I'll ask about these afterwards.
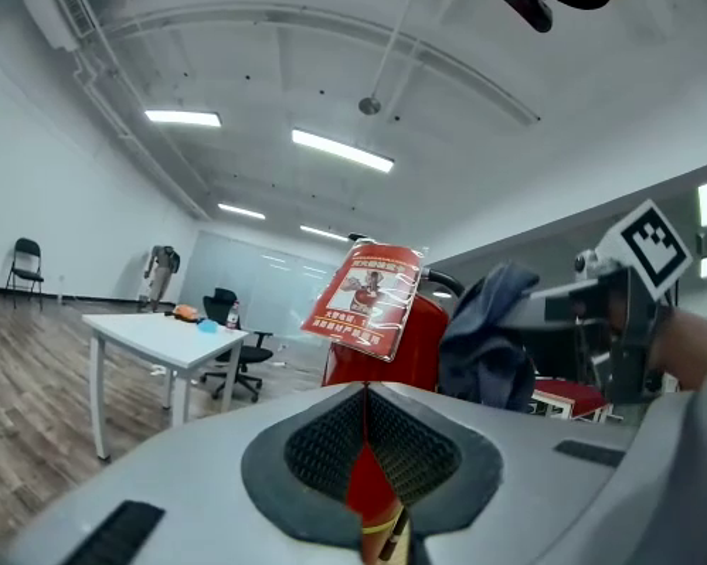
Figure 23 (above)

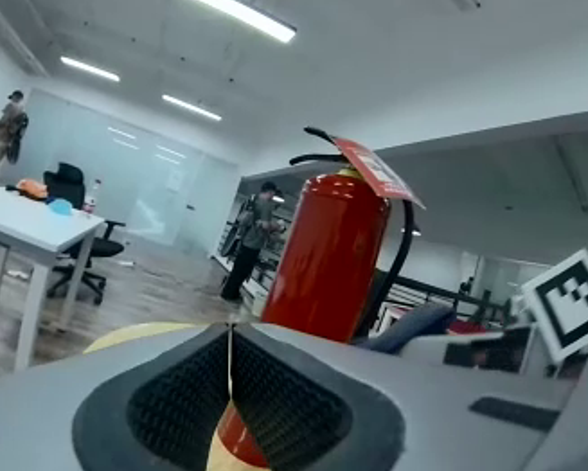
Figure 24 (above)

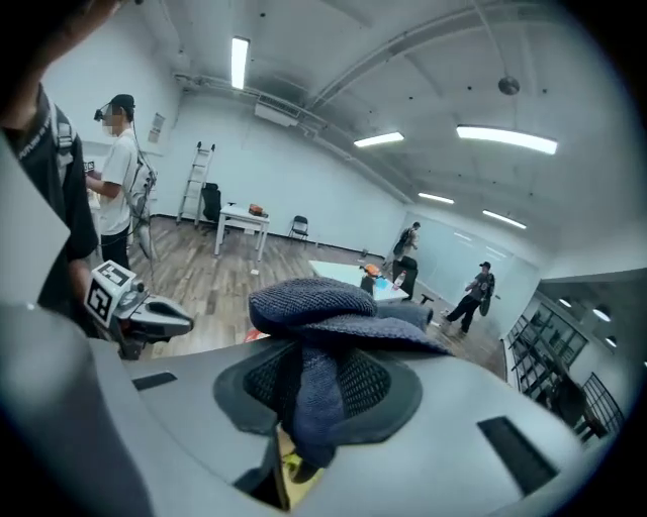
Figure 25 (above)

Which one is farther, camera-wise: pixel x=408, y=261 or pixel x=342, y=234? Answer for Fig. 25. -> pixel x=342, y=234
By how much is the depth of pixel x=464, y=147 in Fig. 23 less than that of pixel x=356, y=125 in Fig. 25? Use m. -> 0.66 m
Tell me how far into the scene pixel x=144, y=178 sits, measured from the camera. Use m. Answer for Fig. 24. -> about 5.11 m
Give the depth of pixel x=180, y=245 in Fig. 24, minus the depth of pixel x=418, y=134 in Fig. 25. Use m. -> 2.98 m
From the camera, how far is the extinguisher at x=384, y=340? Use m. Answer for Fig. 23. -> about 0.17 m
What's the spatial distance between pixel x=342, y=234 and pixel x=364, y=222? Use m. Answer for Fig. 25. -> about 1.03 m
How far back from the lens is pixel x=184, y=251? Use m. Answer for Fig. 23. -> about 5.30 m
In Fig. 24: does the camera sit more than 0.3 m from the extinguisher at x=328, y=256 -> yes
